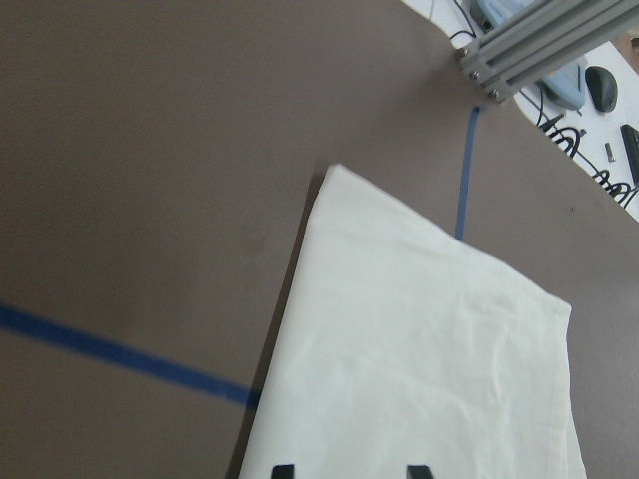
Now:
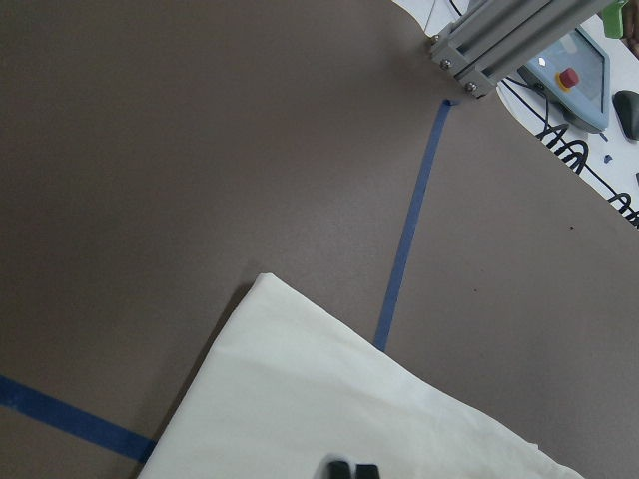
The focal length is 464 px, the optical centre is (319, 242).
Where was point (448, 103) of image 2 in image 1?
[477, 109]
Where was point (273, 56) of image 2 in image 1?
[348, 84]
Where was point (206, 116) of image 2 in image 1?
[311, 147]
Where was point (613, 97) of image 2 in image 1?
[585, 74]
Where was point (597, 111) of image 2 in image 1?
[575, 90]
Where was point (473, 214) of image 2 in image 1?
[503, 206]
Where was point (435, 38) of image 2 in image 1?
[464, 51]
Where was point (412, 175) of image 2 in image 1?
[458, 178]
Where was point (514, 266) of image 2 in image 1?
[535, 248]
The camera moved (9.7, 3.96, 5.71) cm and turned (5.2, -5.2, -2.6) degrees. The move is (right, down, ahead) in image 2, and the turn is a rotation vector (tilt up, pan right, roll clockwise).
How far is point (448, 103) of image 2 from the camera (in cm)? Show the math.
Match in image 1: (477, 109)
Lens distortion: small
Without the rotation = (477, 109) rotated by (-5.2, 5.2, 2.6) degrees = (527, 158)
Disparity in x = 527 - 448 = 79 px
Pixels from centre = 527 - 319 = 208 px
Depth = (focal length × move right - pixels from centre × move ahead) / disparity = (464 × 9.7 - 208 × 5.71) / 79 = (4500.8 - 1187.68) / 79 = 3313.12 / 79 = 41.9 cm
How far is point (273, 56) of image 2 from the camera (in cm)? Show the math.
Match in image 1: (348, 84)
Lens distortion: small
Without the rotation = (348, 84) rotated by (-5.2, 5.2, 2.6) degrees = (395, 131)
Disparity in x = 395 - 273 = 122 px
Pixels from centre = 395 - 319 = 76 px
Depth = (focal length × move right - pixels from centre × move ahead) / disparity = (464 × 9.7 - 76 × 5.71) / 122 = (4500.8 - 433.96) / 122 = 4066.84 / 122 = 33.3 cm
